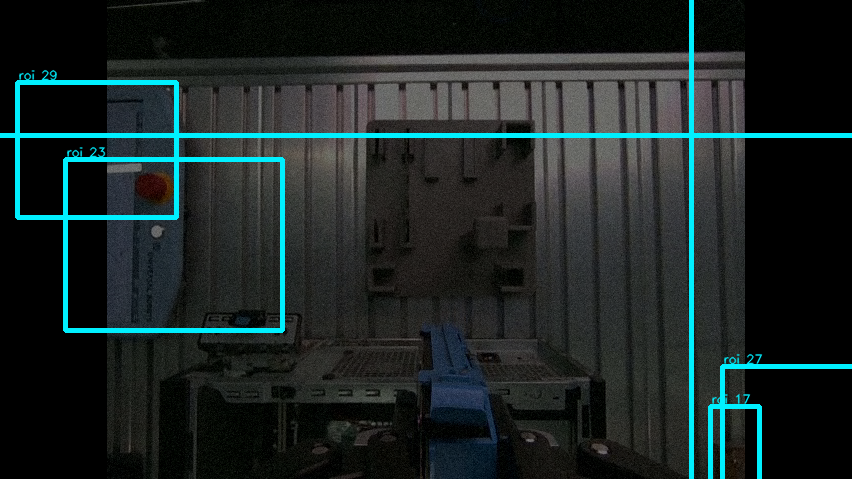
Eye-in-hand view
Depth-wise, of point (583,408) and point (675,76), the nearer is point (583,408).
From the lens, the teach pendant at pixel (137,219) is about 17.7 inches away.
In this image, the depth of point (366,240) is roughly 19.1 inches.
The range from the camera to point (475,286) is 18.9 inches.
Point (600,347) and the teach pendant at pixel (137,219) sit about 22.6 inches from each other.
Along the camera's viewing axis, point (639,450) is 19.0 inches out.
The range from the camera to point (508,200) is 18.9 inches.
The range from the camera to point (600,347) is 19.2 inches.
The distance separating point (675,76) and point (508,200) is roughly 10.6 inches.
